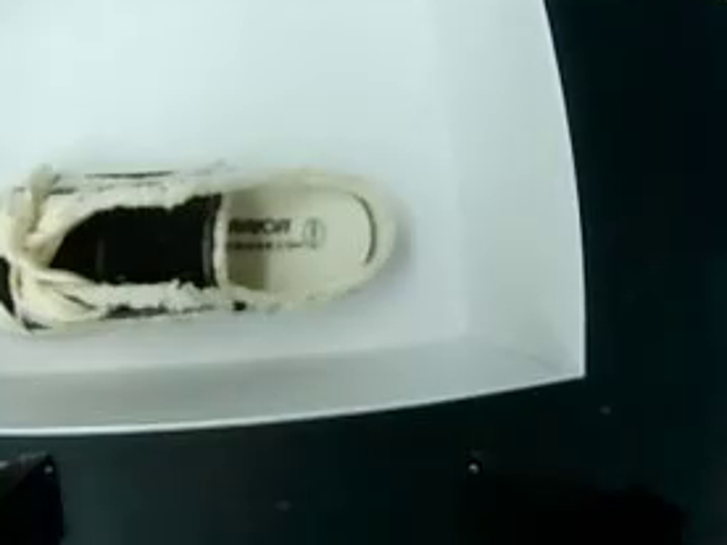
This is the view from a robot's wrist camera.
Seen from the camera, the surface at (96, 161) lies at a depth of 12.4 inches.
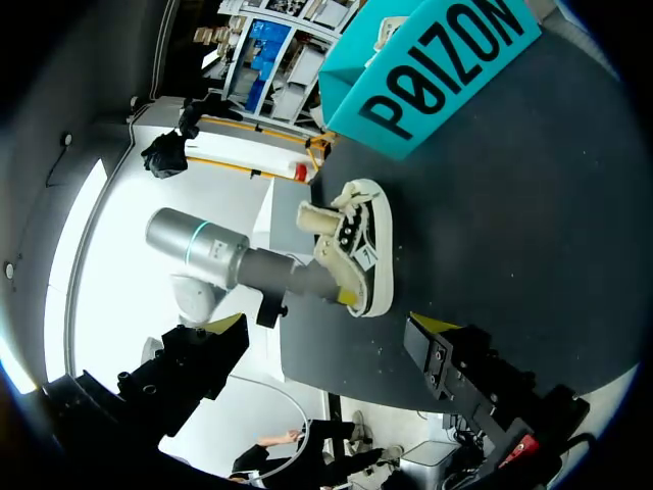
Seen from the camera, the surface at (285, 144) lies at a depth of 88.4 inches.
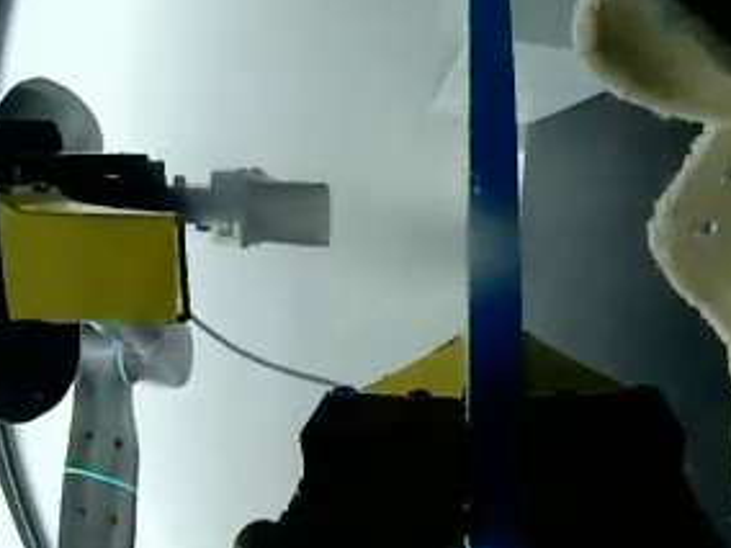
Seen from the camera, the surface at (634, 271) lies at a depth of 14.6 inches.
